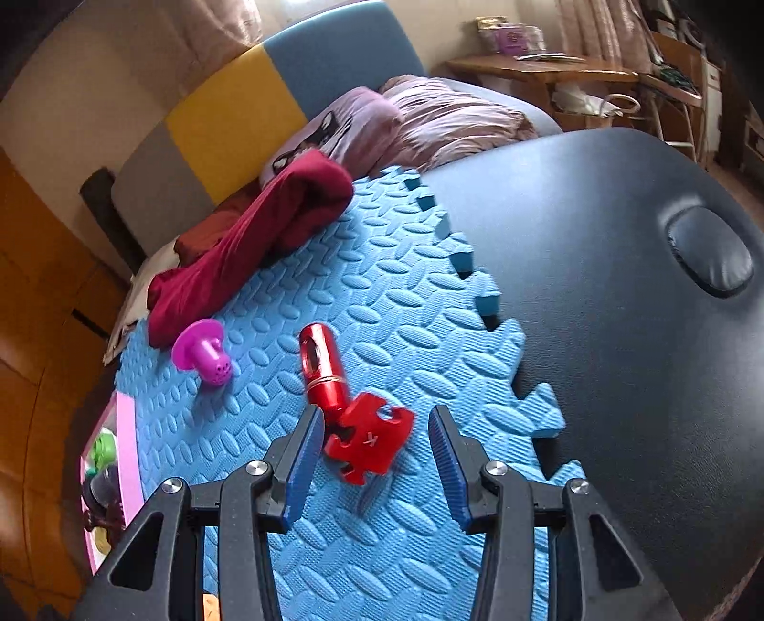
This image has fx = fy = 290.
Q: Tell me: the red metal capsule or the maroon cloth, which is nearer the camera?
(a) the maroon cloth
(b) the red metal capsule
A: (b)
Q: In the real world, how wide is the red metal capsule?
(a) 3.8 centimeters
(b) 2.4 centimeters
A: (b)
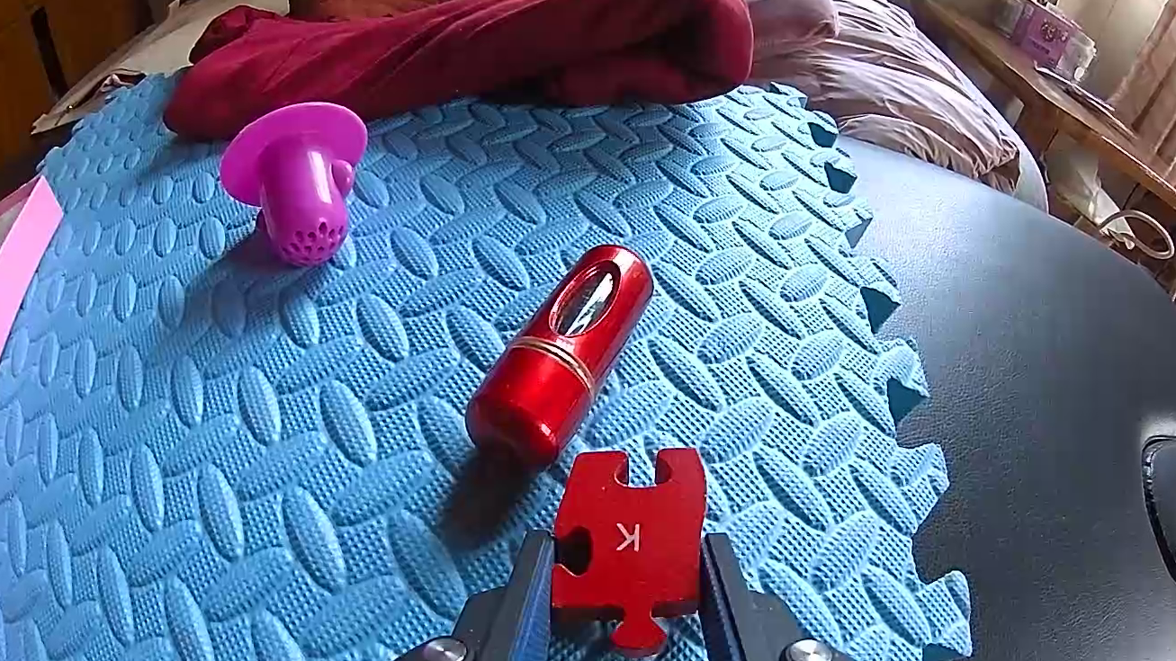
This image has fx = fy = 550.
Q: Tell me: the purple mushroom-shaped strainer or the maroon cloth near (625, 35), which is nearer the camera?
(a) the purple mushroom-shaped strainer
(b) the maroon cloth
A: (a)
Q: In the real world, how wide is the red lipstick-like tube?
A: 2.4 centimeters
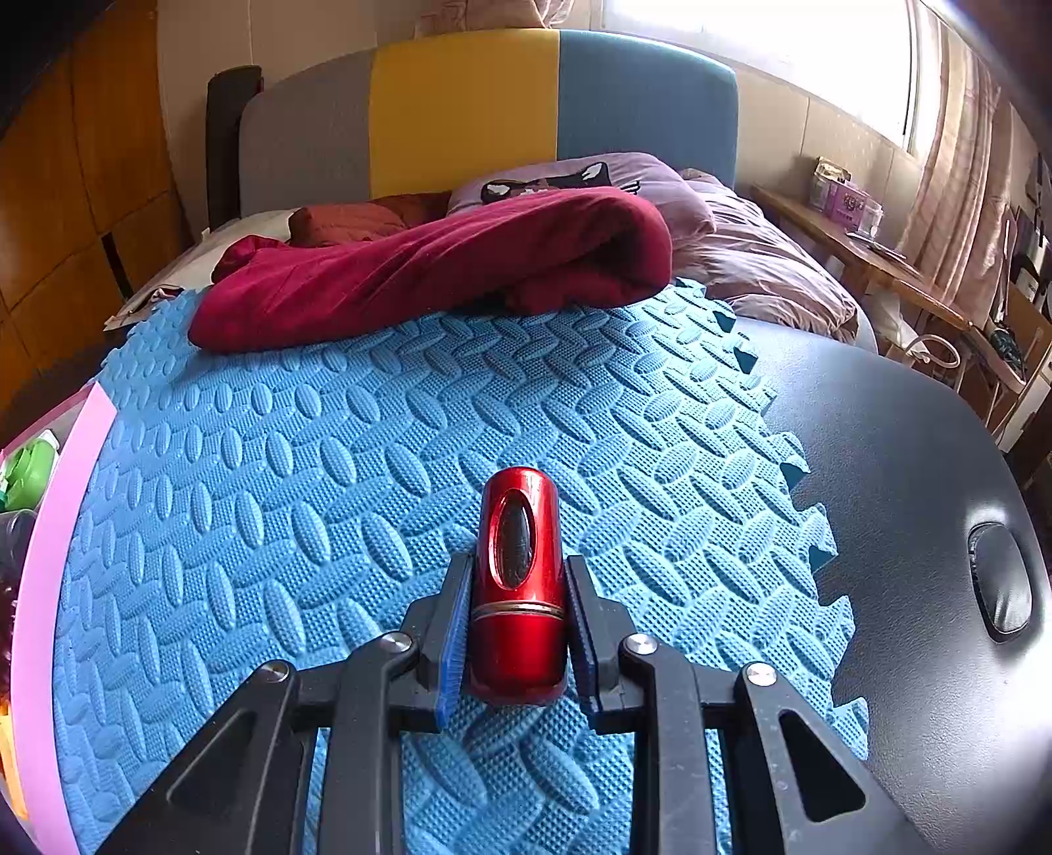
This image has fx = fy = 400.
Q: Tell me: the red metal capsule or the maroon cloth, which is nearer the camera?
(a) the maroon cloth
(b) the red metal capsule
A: (b)
